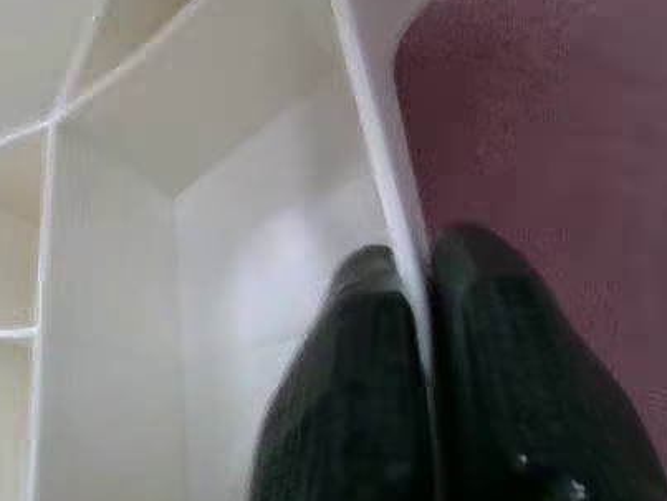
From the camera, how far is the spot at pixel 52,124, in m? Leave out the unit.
0.145

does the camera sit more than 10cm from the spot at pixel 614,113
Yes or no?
yes

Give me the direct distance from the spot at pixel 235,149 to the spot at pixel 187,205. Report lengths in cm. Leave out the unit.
1.8

